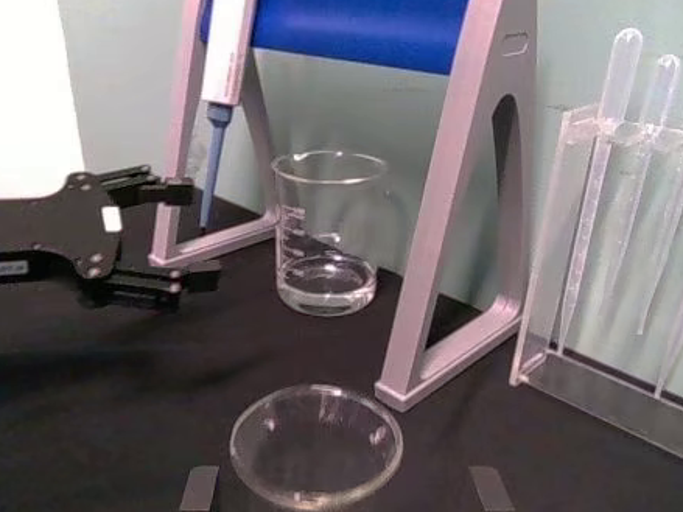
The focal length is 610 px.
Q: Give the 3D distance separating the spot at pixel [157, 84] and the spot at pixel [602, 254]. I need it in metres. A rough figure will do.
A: About 0.60 metres.
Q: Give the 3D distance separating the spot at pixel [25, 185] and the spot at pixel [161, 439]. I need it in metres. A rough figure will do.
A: About 0.80 metres.
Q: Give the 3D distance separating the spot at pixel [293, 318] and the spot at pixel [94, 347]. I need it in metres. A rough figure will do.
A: About 0.16 metres.
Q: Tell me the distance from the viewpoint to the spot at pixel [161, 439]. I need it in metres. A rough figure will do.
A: About 0.36 metres.
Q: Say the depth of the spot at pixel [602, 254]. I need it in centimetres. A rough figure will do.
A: About 43 centimetres.
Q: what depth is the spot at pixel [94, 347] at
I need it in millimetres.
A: About 443 millimetres.
